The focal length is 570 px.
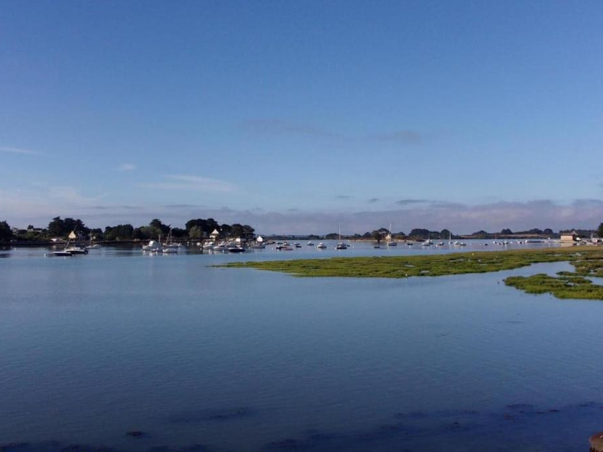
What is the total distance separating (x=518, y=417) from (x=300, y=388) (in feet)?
20.1

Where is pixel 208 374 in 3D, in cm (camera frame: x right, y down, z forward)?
(-311, 494, 1890)

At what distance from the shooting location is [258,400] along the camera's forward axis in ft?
52.6

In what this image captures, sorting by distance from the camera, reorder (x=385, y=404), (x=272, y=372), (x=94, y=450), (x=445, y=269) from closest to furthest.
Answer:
1. (x=94, y=450)
2. (x=385, y=404)
3. (x=272, y=372)
4. (x=445, y=269)

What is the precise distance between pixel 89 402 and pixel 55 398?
1204 mm

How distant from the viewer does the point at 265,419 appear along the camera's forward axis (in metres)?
14.5

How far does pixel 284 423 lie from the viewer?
14.2 m

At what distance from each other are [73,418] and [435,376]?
11036 millimetres

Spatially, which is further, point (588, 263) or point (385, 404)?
point (588, 263)

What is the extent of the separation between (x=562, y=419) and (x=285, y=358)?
985 centimetres

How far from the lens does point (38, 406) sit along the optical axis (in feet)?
50.9

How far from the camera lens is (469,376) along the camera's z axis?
61.4 ft

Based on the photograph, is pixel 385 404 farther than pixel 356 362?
No

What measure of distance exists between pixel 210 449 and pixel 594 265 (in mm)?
70215

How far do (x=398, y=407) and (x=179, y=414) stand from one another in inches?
230

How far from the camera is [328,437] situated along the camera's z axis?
1323cm

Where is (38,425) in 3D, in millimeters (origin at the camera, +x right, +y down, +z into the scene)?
(-6499, 4933, 13930)

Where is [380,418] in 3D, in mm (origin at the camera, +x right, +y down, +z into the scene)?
(2004, 4910, 14535)

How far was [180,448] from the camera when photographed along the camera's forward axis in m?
12.5

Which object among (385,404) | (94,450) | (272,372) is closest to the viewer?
(94,450)

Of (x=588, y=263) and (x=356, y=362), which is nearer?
(x=356, y=362)

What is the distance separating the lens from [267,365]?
2012 cm

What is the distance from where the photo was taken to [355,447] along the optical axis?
41.6ft
